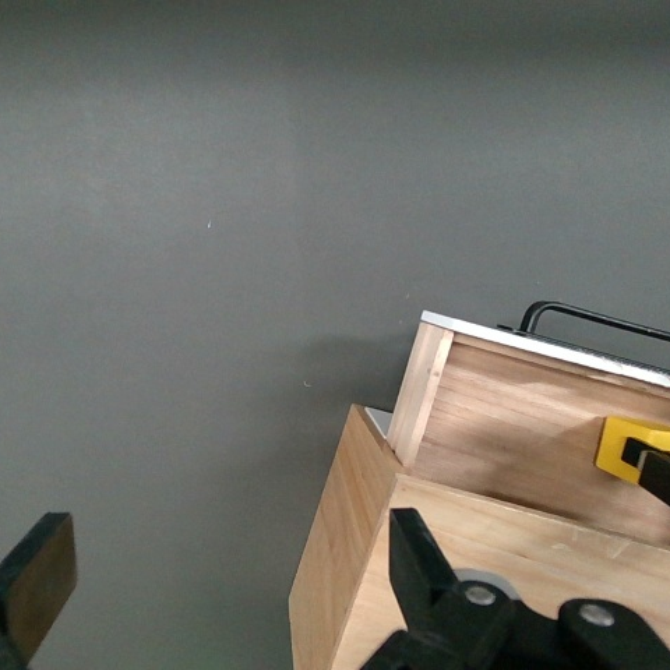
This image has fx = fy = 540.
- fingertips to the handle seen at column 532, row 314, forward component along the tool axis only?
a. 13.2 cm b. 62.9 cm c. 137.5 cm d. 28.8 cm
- d
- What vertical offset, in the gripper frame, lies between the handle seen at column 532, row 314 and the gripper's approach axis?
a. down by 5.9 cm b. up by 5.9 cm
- b
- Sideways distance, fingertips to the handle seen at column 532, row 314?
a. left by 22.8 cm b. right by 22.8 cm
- b
